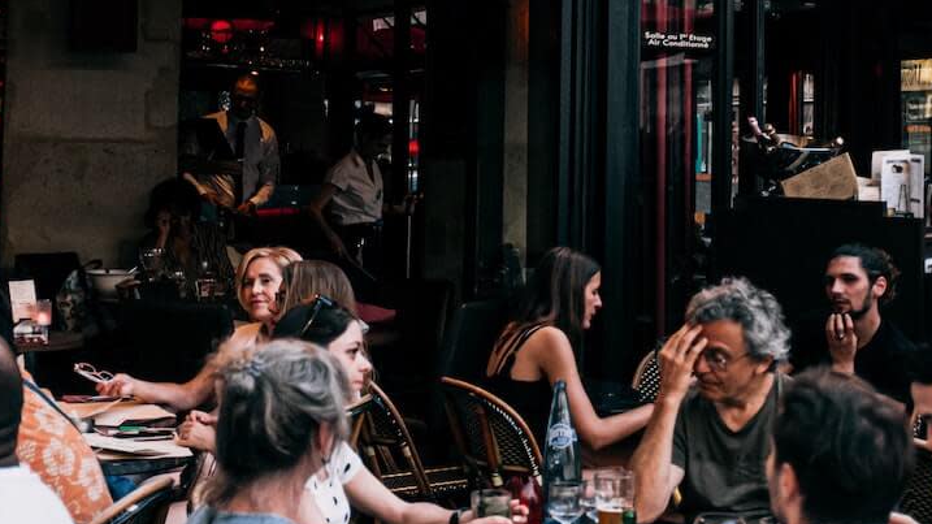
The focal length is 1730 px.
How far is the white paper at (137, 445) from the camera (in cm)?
542.6
